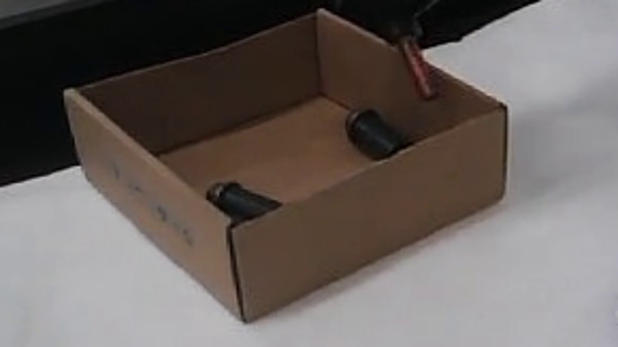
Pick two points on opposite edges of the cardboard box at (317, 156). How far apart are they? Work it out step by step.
Physical size ~ 17.7 cm
Edge pixels: (126, 216), (497, 100)
Size in the image = sqrt((497 - 126)**2 + (216 - 100)**2) = 389 px
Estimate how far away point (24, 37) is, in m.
0.55
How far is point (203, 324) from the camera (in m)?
0.43
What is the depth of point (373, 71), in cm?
54.3
